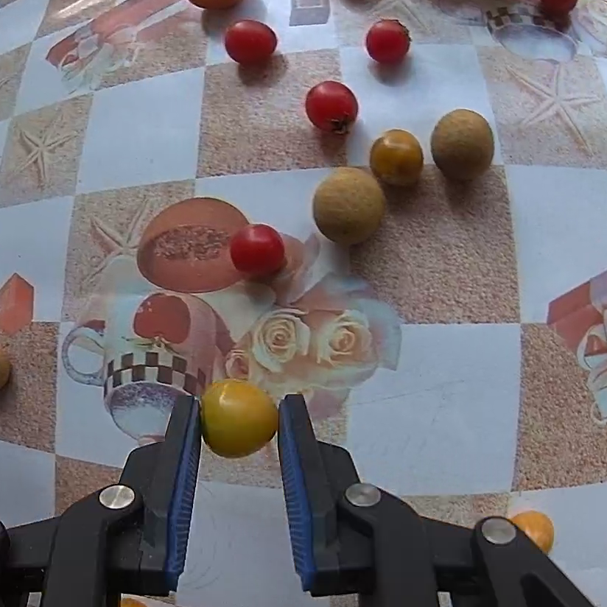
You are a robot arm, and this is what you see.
Would the robot find the tan round fruit located at x=348, y=200 too wide for its fingers, which open to 60 millimetres?

no

The tan round fruit located at x=348, y=200 stays where it is. Does the red tomato located at x=331, y=104 need to move up or down in the image to get there?

down

